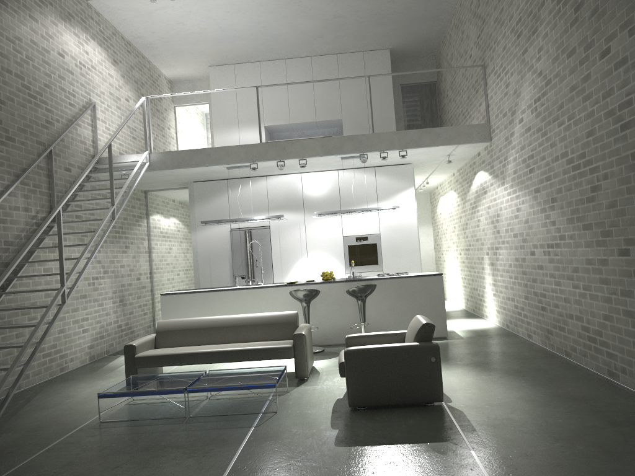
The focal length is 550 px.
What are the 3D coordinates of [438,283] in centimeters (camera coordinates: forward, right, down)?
(836, 184, 69)

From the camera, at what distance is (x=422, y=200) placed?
52.3 feet

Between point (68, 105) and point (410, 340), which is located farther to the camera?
point (68, 105)

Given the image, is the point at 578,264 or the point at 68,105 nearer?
the point at 578,264

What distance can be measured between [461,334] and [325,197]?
362 centimetres

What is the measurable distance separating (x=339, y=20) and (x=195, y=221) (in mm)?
4865

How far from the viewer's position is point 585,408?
439cm

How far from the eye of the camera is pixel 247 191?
10518 millimetres

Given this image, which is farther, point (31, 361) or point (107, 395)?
point (31, 361)

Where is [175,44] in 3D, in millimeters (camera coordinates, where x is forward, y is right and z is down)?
(11460, -2953, -4025)

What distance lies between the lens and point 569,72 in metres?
5.59

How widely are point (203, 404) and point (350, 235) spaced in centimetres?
552

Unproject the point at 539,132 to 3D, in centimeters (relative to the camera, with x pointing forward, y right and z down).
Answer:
(660, 266, -127)

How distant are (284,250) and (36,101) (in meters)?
4.81

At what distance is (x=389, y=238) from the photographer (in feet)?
33.8

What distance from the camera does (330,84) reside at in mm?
12623

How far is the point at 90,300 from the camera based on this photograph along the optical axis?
864 cm

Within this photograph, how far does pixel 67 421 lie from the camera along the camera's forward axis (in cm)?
517

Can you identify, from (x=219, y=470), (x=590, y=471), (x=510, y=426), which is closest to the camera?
(x=590, y=471)

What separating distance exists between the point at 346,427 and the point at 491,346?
3.70m

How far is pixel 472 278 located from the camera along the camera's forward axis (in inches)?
434

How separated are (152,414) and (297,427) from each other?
1591 millimetres

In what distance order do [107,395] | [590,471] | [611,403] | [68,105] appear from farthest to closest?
[68,105]
[107,395]
[611,403]
[590,471]
